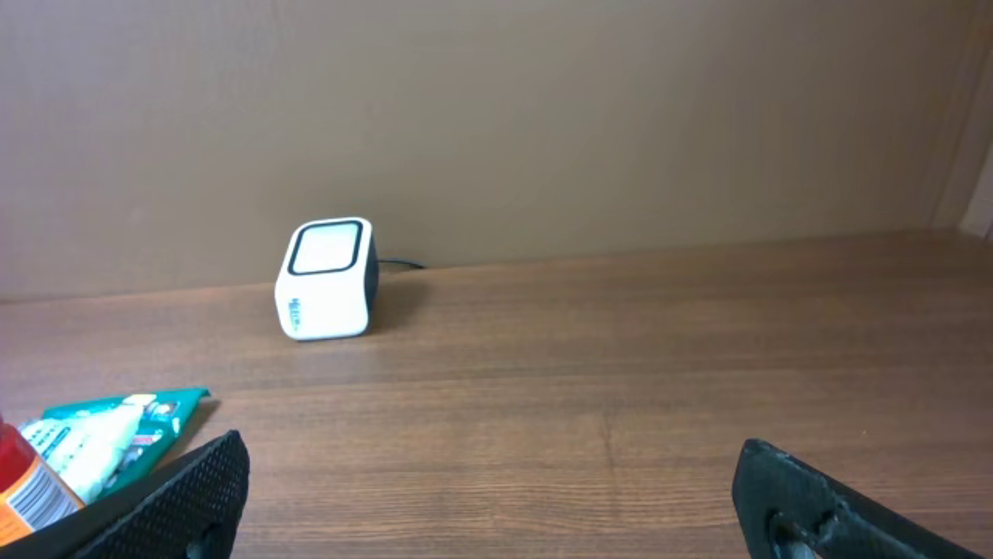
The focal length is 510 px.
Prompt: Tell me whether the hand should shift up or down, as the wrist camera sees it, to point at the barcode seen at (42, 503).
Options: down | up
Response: down

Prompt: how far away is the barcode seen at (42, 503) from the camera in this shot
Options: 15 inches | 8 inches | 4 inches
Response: 8 inches

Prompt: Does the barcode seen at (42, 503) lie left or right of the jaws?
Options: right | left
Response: left

